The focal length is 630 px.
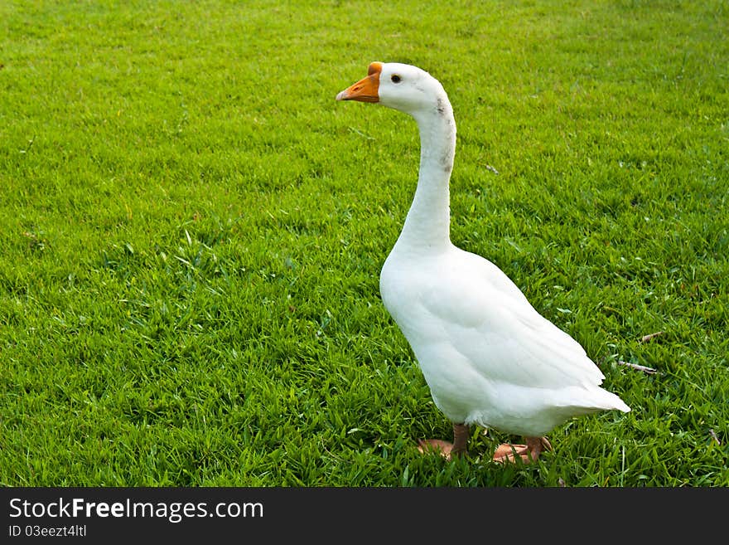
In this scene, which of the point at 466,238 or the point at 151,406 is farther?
the point at 466,238

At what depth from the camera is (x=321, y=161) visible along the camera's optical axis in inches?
206

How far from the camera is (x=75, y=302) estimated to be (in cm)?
366

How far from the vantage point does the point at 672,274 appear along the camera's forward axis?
377 centimetres

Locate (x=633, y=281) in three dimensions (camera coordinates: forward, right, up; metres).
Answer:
(3.72, 1.58, -0.05)

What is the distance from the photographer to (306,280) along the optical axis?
12.6 ft

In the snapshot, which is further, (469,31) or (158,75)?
(469,31)

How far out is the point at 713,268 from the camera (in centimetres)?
374

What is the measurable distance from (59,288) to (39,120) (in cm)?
283

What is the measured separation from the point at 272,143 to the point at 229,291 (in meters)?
2.17

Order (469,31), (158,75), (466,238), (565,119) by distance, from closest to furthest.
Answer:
1. (466,238)
2. (565,119)
3. (158,75)
4. (469,31)

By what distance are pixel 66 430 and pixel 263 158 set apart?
298 centimetres

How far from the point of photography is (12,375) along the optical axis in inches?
124

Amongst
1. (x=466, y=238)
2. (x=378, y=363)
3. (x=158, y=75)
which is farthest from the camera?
(x=158, y=75)

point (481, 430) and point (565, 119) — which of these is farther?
point (565, 119)

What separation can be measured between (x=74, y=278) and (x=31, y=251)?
470 mm

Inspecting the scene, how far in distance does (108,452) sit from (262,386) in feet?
2.41

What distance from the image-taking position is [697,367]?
3.12 metres

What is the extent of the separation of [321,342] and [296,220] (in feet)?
4.25

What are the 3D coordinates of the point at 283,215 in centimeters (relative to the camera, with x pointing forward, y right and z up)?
(449, -57, 41)

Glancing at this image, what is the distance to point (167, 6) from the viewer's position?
9.38m

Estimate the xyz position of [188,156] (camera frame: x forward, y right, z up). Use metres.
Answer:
(5.34, -1.48, 0.98)

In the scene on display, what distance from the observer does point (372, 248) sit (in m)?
4.11
